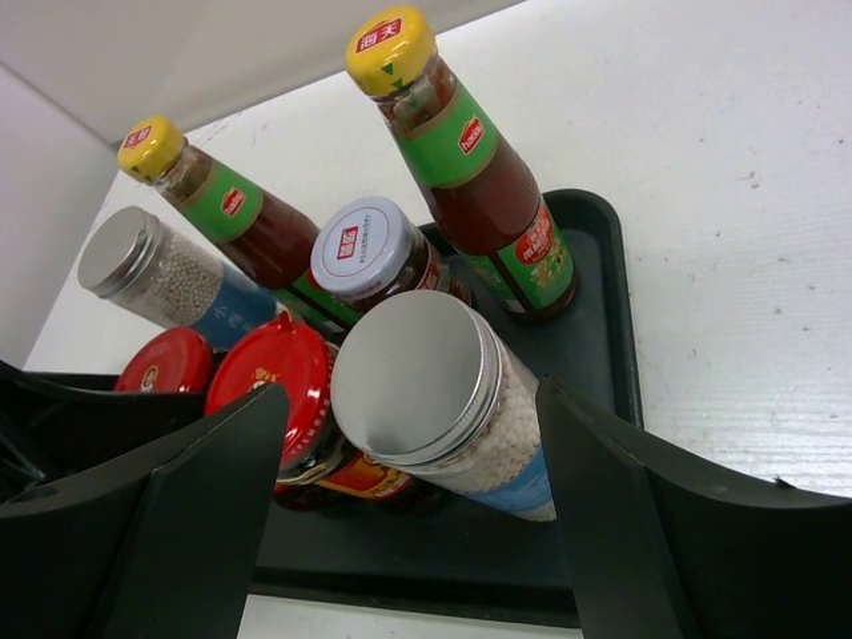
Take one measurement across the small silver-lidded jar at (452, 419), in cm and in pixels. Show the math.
Real size ~ 5.4 cm
Edges: (428, 480), (490, 328)
Apparent size = sqrt((490 - 428)**2 + (480 - 328)**2) = 164 px
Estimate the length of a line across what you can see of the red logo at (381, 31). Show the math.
Real size ~ 1.7 cm
Edges: (357, 44), (401, 22)
Apparent size = sqrt((401 - 357)**2 + (44 - 22)**2) = 49 px
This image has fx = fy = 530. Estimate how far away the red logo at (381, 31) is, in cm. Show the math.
Distance from the camera = focal length * real size / apparent size = 530 * 1.7 / 49 = 18.4 cm
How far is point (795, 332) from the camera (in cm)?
25.1
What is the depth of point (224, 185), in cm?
27.1
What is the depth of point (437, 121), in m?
0.200
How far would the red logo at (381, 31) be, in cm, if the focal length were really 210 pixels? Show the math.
Distance from the camera = focal length * real size / apparent size = 210 * 1.7 / 49 = 7.3 cm
